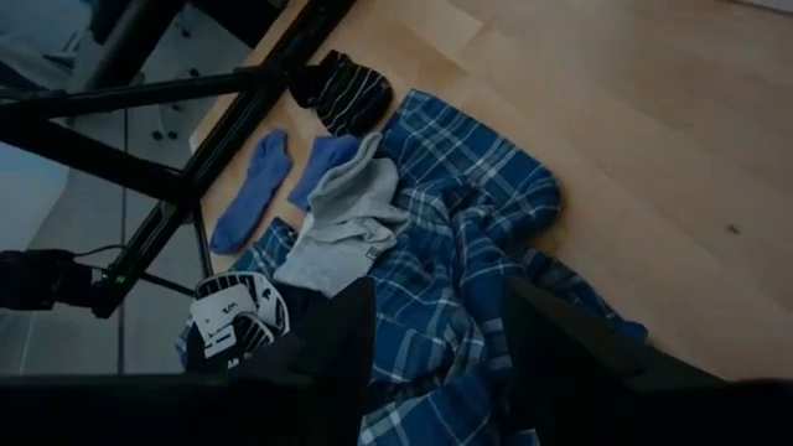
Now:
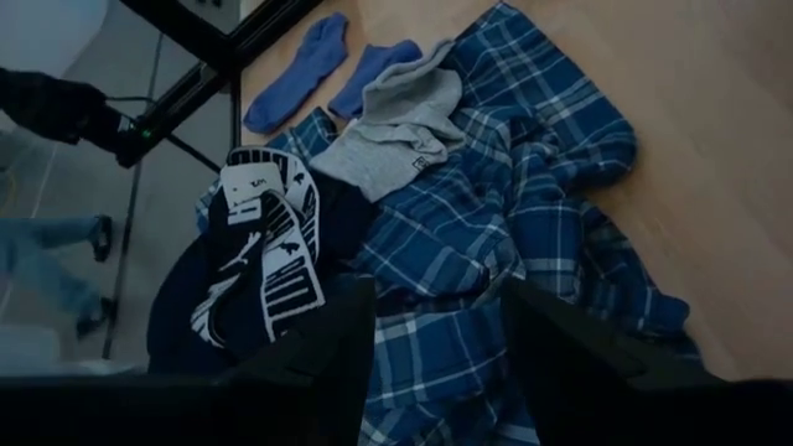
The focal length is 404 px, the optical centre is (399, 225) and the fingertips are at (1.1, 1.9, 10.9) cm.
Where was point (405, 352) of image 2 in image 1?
[395, 444]
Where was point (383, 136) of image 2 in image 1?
[335, 236]
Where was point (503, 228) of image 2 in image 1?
[453, 300]
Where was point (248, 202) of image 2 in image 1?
[222, 330]
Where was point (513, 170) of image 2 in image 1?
[455, 239]
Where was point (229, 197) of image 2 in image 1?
[203, 330]
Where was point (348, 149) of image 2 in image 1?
[306, 255]
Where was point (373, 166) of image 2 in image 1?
[331, 267]
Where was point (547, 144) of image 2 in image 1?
[481, 206]
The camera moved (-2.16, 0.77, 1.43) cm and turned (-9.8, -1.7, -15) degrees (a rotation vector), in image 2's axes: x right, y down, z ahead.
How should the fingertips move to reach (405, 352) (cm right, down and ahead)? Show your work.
Same point in image 1: (395, 444)
Lens distortion: small
Corrected for the turn = (395, 444) rotated by (9.8, 1.7, 15) degrees = (363, 356)
Parallax in x = 363 - 405 = -42 px
Pixels from centre = 363 - 399 = -36 px
Depth = (focal length · move right - pixels from centre · move ahead) / parallax = (404 · (-2.16) - (-36) · 1.43) / (-42) = (-872.64 - (-51.48)) / (-42) = -821.16 / (-42) = 19.6 cm
Right of the camera = (x - centre x) · depth / focal length = (405 - 399) · 19.6 / 404 = 0.3 cm
Down from the camera = (y - centre y) · depth / focal length = (352 - 225) · 19.6 / 404 = 6.2 cm
From the fingertips = (right, down, depth) - fingertips = (0.3, 6.2, 19.6) - (1.1, 1.9, 10.9) = (-0.8, 4.3, 8.7) cm
Would closing now pinch that exact spot? no
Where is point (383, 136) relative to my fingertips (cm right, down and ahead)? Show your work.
Same point in image 1: (335, 236)
Lens distortion: small
Corrected for the turn = (335, 236) rotated by (9.8, 1.7, 15) degrees = (355, 152)
Parallax in x = 355 - 383 = -28 px
Pixels from centre = 355 - 399 = -44 px
Depth = (focal length · move right - pixels from centre · move ahead) / parallax = (404 · (-2.16) - (-44) · 1.43) / (-28) = (-872.64 - (-62.92)) / (-28) = -809.72 / (-28) = 28.9 cm
Right of the camera = (x - centre x) · depth / focal length = (383 - 399) · 28.9 / 404 = -1.1 cm
Down from the camera = (y - centre y) · depth / focal length = (136 - 225) · 28.9 / 404 = -6.4 cm
From the fingertips = (right, down, depth) - fingertips = (-1.1, -6.4, 28.9) - (1.1, 1.9, 10.9) = (-2.2, -8.3, 18.0) cm
Would closing now pinch that exact spot? no
